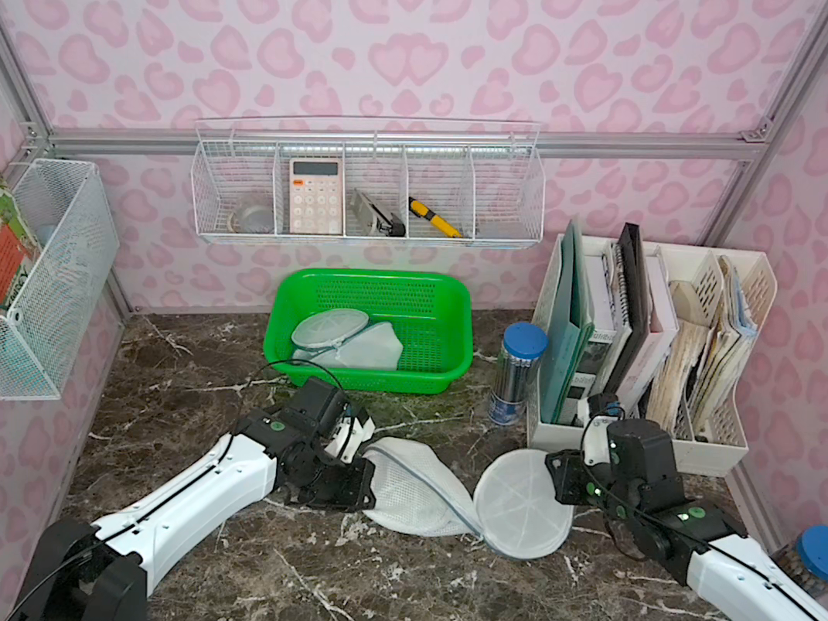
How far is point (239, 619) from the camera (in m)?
0.841
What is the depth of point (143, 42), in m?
0.865
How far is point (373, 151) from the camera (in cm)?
96.4
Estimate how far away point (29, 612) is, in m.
0.449
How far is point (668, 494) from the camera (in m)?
0.632
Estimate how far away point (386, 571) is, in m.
0.879
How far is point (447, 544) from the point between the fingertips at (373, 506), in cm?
16.2
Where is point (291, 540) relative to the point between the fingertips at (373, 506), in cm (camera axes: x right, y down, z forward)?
-12.9, 7.7, 8.8
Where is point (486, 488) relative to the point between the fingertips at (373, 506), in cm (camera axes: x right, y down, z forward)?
17.8, -0.8, 7.6
